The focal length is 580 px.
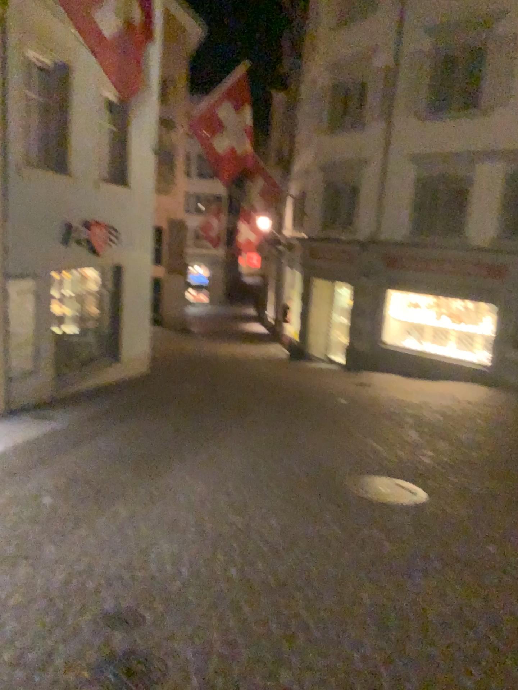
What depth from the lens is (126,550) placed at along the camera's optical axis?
366 cm

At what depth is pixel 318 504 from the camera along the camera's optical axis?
4656 mm

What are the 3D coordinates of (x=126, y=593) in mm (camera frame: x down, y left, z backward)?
(1379, 707, -3117)

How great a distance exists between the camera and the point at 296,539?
3992mm

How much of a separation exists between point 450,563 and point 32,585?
101 inches

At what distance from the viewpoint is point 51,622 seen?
9.11 feet

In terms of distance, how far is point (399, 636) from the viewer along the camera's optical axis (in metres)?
2.85

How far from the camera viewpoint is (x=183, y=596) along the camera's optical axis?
3.12 meters

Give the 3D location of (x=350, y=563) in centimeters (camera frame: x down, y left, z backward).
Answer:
(144, -59, -367)

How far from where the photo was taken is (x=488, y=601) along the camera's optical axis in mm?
3281

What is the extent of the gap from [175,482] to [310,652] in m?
2.48

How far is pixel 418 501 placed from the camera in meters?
4.86

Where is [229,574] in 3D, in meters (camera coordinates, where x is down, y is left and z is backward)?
(1.40, 0.17, -3.41)

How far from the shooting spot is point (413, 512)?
4.62 meters
